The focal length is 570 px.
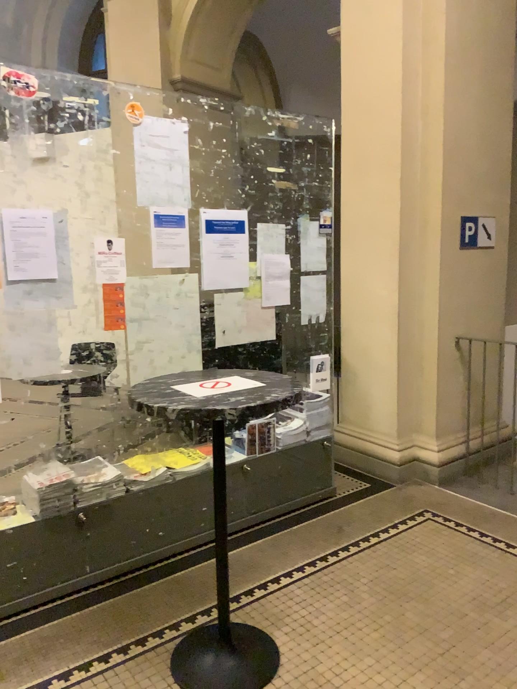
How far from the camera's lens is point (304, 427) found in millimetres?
3613

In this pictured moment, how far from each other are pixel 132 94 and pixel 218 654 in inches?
97.2

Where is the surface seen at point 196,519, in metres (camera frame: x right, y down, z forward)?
(-0.34, 1.02, 3.18)

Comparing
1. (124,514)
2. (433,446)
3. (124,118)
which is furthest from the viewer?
(433,446)

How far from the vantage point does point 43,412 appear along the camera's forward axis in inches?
103

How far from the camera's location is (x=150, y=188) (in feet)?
9.20

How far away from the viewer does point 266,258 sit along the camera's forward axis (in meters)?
3.27

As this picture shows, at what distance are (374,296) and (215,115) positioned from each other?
1.73 meters

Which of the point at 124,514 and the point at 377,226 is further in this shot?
the point at 377,226

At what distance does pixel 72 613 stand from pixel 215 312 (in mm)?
1605

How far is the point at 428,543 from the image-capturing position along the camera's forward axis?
3.11 m

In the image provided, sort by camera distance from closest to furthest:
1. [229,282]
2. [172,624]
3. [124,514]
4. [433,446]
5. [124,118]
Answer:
[172,624], [124,118], [124,514], [229,282], [433,446]

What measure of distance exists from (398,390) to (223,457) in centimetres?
148

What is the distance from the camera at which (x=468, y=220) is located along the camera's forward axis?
4004 millimetres

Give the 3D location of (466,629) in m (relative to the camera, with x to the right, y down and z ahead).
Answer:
(0.88, 1.24, 2.41)

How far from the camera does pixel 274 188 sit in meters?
3.25

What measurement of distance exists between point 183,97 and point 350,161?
62.7 inches

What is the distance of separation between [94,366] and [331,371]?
205cm

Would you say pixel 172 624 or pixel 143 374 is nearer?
pixel 172 624

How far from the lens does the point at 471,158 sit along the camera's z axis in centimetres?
395

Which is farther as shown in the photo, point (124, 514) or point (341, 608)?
point (124, 514)

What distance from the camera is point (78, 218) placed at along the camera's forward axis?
260cm

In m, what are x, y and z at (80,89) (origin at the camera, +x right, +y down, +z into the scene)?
(-0.79, -1.11, 2.56)
